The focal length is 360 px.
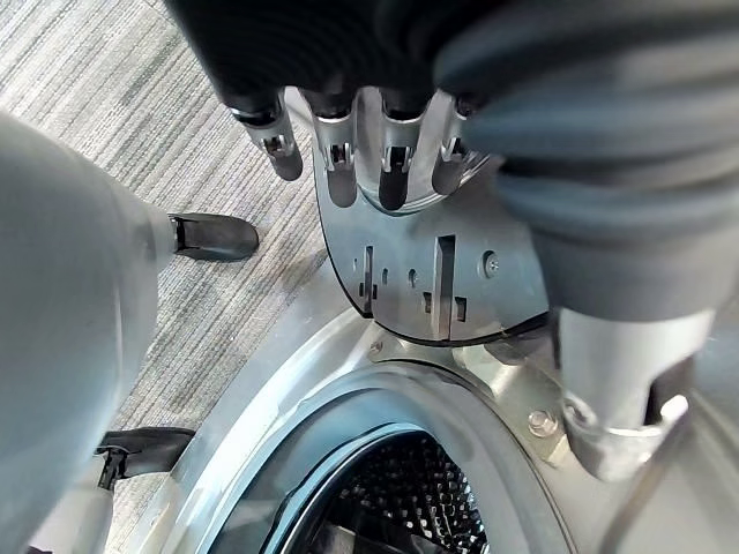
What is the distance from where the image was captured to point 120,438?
1.596 ft

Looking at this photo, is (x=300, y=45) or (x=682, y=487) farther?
(x=682, y=487)

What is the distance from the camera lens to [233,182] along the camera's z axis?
57.3 centimetres

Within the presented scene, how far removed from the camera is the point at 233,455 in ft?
1.210

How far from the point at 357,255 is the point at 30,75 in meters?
0.596

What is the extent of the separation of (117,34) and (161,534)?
66.3 centimetres

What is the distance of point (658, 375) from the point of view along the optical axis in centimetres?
7.1

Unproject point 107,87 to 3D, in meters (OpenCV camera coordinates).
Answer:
(-0.386, -0.301, 0.515)

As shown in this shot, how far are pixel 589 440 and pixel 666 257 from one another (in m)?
0.051

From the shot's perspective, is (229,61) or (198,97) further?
(198,97)

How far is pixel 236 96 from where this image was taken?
87mm

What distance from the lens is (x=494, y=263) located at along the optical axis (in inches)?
6.22

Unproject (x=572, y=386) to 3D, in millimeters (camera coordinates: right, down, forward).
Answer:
(45, 20, 83)

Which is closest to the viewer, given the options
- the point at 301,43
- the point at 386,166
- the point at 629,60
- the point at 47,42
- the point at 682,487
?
the point at 629,60

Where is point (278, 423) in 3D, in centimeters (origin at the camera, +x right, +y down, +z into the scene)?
(-9.7, 12.4, 35.6)

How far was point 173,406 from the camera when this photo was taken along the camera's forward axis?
0.575 meters

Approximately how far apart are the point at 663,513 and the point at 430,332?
0.378ft

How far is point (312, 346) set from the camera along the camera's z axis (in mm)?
379

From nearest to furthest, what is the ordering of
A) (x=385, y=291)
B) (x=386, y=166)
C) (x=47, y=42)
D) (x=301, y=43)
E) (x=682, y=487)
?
(x=301, y=43)
(x=682, y=487)
(x=386, y=166)
(x=385, y=291)
(x=47, y=42)

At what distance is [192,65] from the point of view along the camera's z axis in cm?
54.3

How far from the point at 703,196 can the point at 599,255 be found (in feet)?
0.049

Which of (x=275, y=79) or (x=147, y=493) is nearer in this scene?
(x=275, y=79)

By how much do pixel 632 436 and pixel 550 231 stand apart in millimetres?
52
